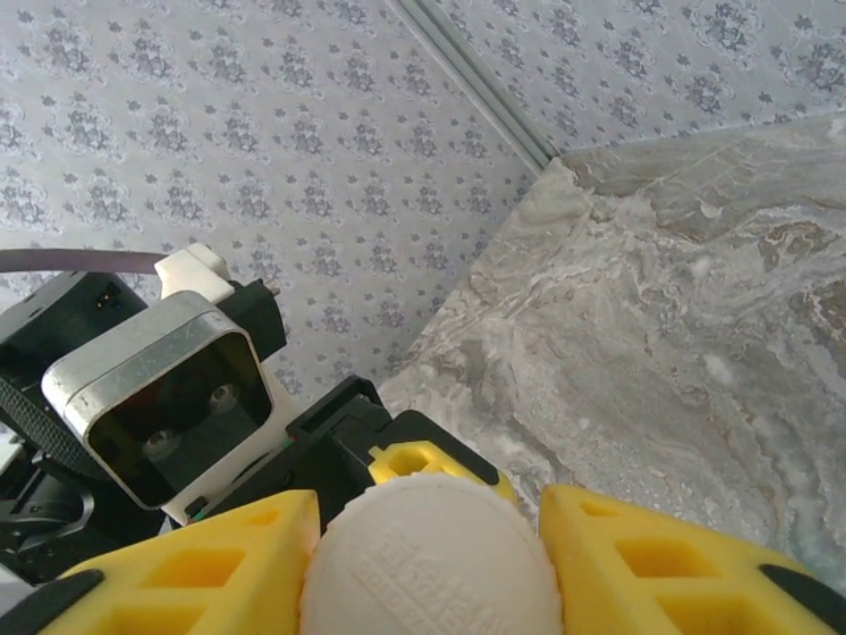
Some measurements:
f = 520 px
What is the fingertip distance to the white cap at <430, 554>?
Around 0.5 in, I'd say.
